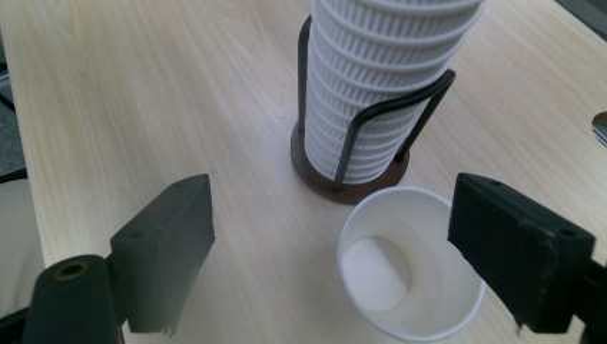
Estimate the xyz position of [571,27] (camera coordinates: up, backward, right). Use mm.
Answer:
(166, -358, 311)

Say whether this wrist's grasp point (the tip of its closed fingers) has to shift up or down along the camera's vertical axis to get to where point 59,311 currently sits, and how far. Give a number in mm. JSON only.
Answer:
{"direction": "down", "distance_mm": 16}

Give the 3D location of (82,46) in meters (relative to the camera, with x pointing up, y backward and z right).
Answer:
(0.139, -0.343, -0.245)

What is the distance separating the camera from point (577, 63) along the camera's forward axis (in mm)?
337

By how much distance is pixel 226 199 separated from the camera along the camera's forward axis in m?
0.272

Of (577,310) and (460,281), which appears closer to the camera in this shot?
(577,310)

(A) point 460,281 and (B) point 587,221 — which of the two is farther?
(B) point 587,221

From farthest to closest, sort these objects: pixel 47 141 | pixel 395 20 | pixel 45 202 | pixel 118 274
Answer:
pixel 47 141 > pixel 45 202 > pixel 395 20 > pixel 118 274

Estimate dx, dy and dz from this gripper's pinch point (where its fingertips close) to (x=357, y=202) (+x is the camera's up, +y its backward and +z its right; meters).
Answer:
(-0.020, -0.153, 0.037)

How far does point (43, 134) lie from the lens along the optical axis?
29.7 cm

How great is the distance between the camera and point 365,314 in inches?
6.16

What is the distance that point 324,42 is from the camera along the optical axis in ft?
0.504

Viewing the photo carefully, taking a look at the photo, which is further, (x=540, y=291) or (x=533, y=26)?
(x=533, y=26)

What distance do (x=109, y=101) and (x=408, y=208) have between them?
0.994ft

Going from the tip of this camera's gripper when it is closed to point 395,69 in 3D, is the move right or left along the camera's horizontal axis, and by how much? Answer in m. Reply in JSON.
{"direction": "right", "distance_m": 0.034}

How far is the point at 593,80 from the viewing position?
12.92 inches

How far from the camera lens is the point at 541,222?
0.068 meters

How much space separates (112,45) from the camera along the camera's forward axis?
34.4cm

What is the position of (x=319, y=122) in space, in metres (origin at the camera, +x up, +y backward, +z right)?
(0.033, -0.210, 0.011)

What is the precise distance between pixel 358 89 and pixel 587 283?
4.73 inches

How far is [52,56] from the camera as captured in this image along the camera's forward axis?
33.7 centimetres

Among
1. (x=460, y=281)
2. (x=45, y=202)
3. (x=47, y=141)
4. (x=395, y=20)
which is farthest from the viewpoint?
(x=47, y=141)

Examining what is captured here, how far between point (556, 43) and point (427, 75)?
314 mm

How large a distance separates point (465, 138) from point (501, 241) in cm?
25.3

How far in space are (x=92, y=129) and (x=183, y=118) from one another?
0.289 feet

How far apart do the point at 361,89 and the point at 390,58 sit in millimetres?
24

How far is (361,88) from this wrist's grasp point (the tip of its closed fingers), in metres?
0.069
